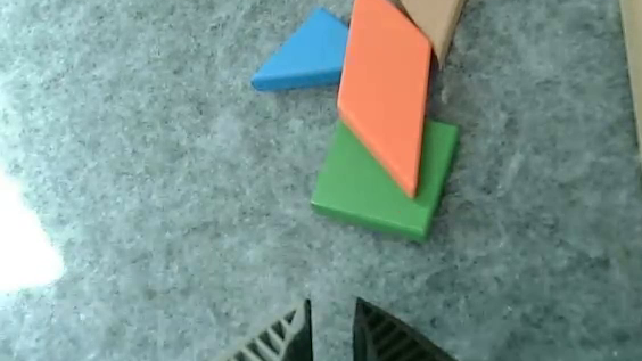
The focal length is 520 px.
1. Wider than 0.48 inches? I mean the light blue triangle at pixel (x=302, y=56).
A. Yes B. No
A. Yes
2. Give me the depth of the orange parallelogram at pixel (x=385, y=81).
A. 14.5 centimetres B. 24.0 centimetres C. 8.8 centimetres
A. 14.5 centimetres
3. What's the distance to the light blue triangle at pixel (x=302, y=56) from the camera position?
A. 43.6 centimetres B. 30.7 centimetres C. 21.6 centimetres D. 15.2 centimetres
D. 15.2 centimetres
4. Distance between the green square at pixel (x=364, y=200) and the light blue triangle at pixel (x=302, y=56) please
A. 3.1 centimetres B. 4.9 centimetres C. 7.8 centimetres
B. 4.9 centimetres
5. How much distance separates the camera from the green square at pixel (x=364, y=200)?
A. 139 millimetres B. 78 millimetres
A. 139 millimetres
